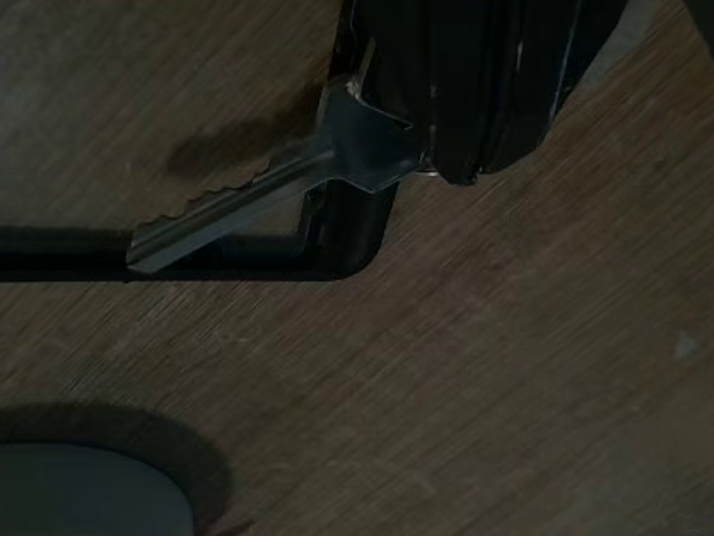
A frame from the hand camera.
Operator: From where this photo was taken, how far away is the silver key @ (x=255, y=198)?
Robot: 10.9 cm from the camera.
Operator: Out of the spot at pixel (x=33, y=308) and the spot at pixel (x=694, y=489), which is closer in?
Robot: The spot at pixel (x=33, y=308) is closer.
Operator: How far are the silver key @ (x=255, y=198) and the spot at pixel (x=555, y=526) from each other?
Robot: Around 22.3 cm.
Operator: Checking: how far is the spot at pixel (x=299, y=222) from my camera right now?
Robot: It's about 13.7 cm away.
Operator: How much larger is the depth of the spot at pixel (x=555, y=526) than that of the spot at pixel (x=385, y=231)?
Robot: Looks like 12.6 cm.
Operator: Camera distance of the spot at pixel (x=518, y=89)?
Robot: 7.6 cm from the camera.
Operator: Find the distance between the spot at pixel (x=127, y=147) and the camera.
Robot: Close to 11.7 cm.
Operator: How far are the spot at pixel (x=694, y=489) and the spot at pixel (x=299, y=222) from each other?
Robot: Best guess: 24.2 cm.
